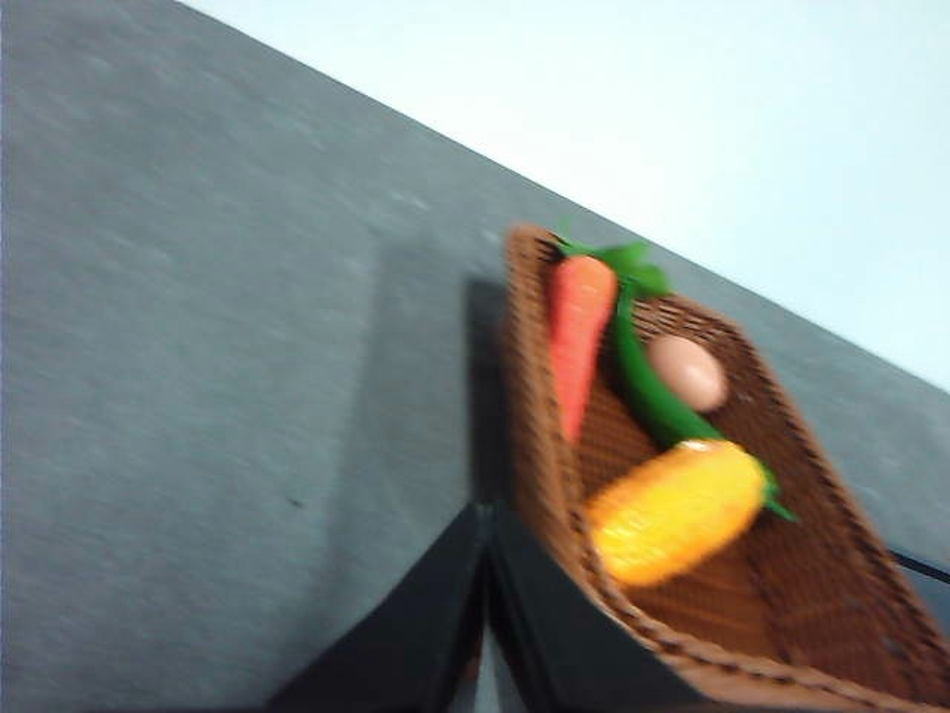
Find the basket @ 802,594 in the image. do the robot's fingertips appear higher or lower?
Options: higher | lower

higher

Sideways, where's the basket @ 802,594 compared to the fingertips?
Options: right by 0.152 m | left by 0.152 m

right by 0.152 m

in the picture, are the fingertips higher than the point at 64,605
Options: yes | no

yes

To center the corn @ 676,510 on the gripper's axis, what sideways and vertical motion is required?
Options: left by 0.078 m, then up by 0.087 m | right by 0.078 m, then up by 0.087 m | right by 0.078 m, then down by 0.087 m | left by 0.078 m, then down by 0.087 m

right by 0.078 m, then down by 0.087 m

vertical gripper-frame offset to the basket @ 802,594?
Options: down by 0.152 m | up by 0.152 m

down by 0.152 m

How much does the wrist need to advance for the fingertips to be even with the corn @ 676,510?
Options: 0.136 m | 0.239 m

0.136 m

